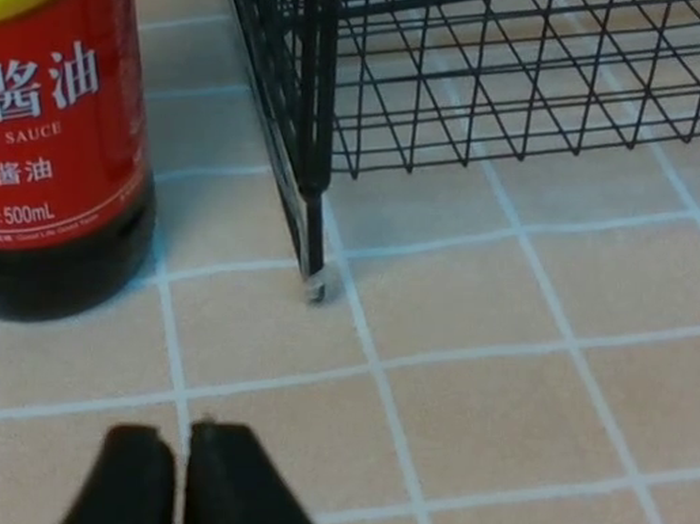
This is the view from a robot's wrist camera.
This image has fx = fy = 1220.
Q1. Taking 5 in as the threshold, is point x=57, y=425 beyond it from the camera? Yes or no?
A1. Yes.

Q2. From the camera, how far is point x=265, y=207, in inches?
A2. 14.1

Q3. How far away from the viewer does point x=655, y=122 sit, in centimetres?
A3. 38.5

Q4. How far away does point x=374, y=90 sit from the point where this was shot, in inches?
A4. 15.6

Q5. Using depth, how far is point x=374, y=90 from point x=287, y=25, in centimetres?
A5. 9.5

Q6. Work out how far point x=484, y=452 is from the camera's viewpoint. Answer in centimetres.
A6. 30.3

